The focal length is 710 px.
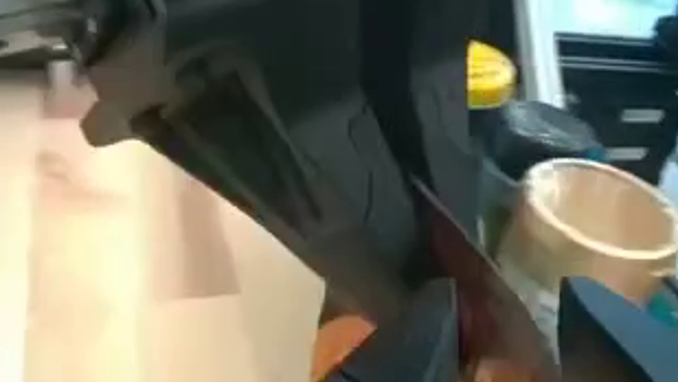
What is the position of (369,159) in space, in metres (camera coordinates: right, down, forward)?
(0.006, -0.005, 0.122)

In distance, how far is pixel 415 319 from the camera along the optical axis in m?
0.088

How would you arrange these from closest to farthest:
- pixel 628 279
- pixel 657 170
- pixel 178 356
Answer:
pixel 628 279
pixel 178 356
pixel 657 170

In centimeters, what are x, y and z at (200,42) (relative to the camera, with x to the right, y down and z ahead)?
(-1.8, -2.0, 10.1)

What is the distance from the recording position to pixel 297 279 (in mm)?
356

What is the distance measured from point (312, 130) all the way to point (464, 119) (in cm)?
3.3

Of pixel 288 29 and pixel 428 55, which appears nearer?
pixel 288 29

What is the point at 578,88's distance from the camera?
0.600m

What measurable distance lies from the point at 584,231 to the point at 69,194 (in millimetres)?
267

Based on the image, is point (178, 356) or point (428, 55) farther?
point (178, 356)

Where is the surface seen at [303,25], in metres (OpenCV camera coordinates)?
(-0.005, -0.025, 0.108)

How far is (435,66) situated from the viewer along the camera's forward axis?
0.130 m

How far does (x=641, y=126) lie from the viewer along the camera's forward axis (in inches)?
24.86

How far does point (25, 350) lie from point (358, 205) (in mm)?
229

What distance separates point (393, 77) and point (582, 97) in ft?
1.713

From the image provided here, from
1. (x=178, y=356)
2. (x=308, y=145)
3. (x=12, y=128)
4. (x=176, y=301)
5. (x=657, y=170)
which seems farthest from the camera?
(x=657, y=170)

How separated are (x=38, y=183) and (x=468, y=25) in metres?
0.312

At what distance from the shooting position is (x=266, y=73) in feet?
0.358

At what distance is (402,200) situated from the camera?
0.126 metres

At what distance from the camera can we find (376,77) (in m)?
0.131

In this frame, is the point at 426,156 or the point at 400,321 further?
the point at 426,156

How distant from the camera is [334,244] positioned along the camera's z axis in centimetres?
12.8

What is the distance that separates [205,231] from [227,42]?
282 millimetres
